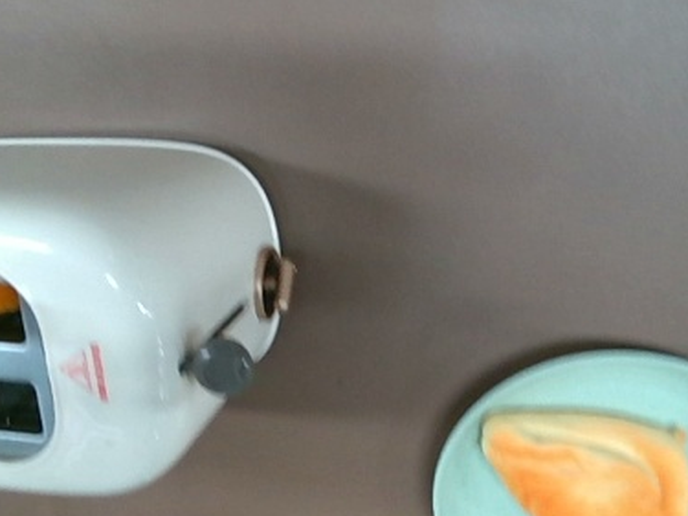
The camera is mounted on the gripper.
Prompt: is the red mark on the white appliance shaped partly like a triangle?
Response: yes, partly a triangle

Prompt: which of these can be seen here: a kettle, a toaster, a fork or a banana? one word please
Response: toaster

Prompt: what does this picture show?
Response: a white toaster on a plain brownish-grey surface, with a piece of bread on a light green plate nearby.

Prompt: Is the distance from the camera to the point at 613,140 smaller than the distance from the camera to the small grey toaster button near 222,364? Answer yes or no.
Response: No.

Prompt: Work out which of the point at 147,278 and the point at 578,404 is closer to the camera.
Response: The point at 147,278.

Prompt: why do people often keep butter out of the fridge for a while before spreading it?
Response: it softens as it warms up, so it spreads more easily.

